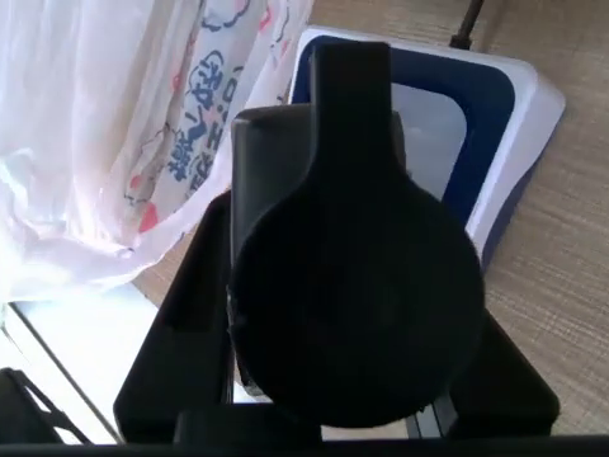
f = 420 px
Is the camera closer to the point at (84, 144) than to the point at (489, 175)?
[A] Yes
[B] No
[B]
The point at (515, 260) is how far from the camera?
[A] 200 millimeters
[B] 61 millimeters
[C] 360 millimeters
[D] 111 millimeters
[A]
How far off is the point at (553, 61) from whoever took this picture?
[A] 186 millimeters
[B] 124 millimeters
[A]
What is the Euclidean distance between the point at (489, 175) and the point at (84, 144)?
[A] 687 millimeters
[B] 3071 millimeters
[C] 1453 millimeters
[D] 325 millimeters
[D]
